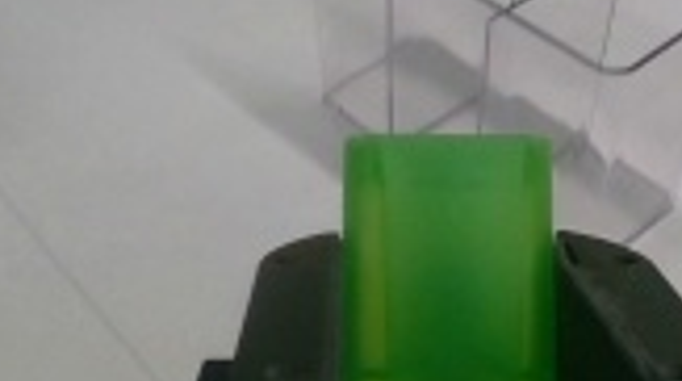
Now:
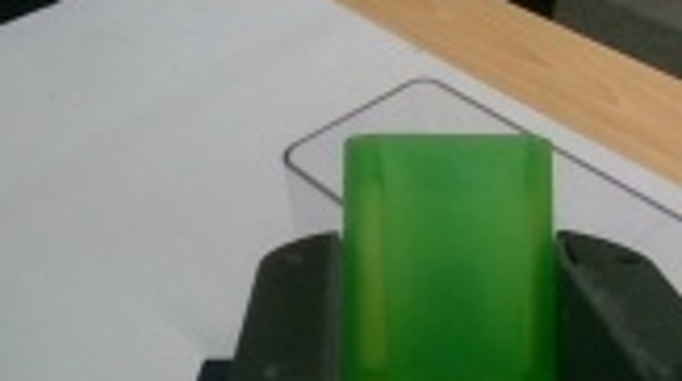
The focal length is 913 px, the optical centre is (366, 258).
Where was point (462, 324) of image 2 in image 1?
moved
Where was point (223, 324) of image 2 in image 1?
[230, 60]
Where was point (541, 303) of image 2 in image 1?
on the gripper
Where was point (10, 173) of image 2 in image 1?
out of view
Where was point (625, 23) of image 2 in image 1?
out of view
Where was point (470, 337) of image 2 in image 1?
moved
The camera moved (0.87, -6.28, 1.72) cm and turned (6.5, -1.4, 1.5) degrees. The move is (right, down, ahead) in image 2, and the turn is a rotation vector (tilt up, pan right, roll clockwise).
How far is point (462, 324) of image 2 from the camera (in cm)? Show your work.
Match in image 1: it moved, so can't triangulate
Depth ≈ 8.6 cm
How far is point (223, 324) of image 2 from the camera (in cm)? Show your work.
Match in image 1: (230, 60)
Lens distortion: small
With the camera's turn undone = (230, 60) rotated by (-6.5, 1.4, -1.5) degrees = (251, 170)
Shift in y = 170 − 324 = -154 px
Pixels from centre = 170 − 258 = -88 px
Depth = (focal length × move down − pixels from centre × move ahead) / shift = (913 × (-6.28) − (-88) × 1.72) / (-154) = (-5733.64 − (-151.36)) / (-154) = -5582.28 / (-154) = 36.2 cm
